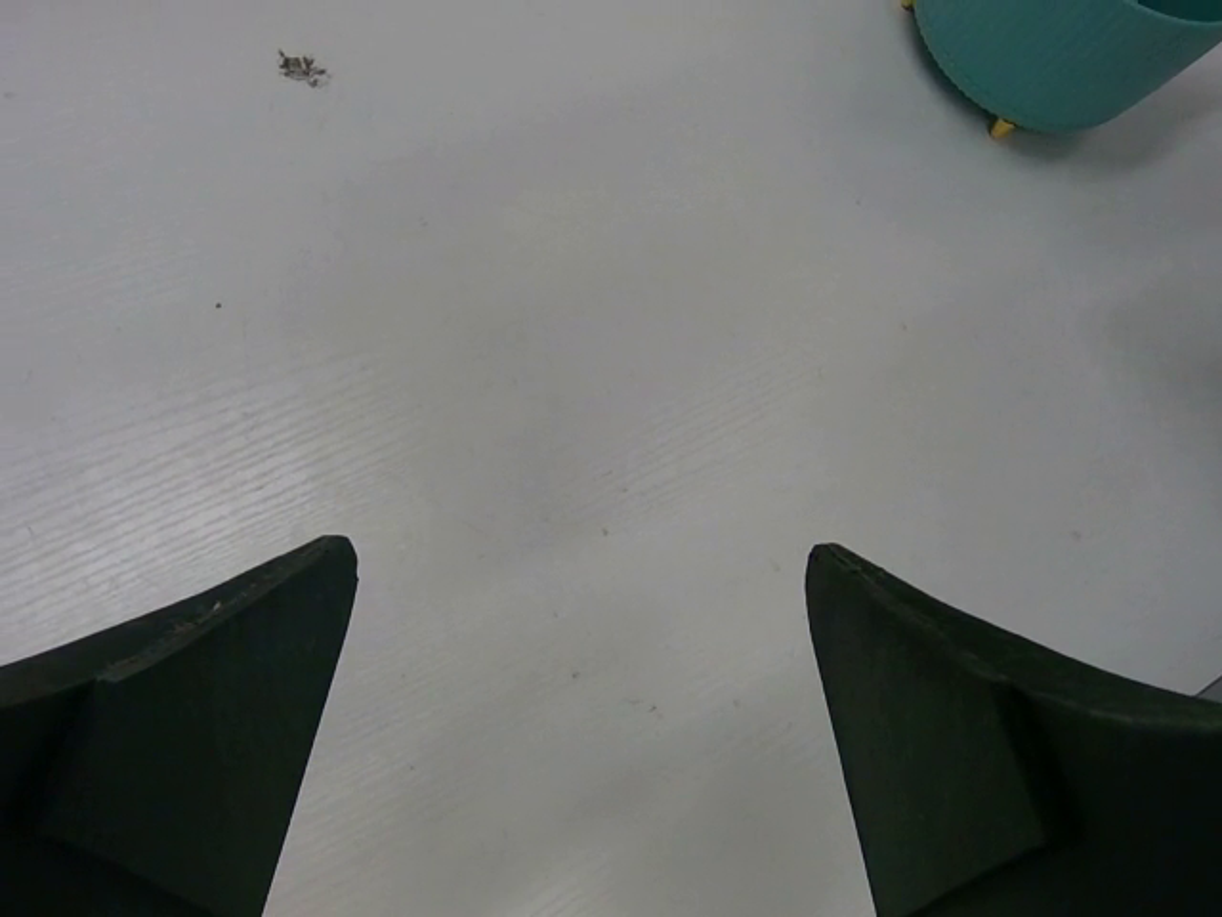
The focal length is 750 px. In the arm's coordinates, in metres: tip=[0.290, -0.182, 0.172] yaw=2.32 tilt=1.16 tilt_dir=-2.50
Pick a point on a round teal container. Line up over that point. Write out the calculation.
Round teal container: pixel (1045, 65)
Going straight down, the gripper lands at: (501, 615)
Error right in the image ≈ 0.238 m
Error up in the image ≈ 0.253 m
Image right, in the arm's axes = (cos(yaw), sin(yaw)) = (cos(2.32), sin(2.32)) = (-0.681, 0.732)
Image up, in the arm's axes = (-sin(yaw), cos(yaw)) = (-0.732, -0.681)
Move = error right × image right + error up × image up = 0.238 × (-0.681, 0.732) + 0.253 × (-0.732, -0.681) = (-0.347, 0.002) m
New position = tip + move = (0.290, -0.182) + (-0.347, 0.002) = (-0.057, -0.180) m
Distance to move = √((-0.347)² + 0.002²) = 0.347 m
Lined up to begin with (within 0.02 m)? 0.347 ≥ 0.02, so no
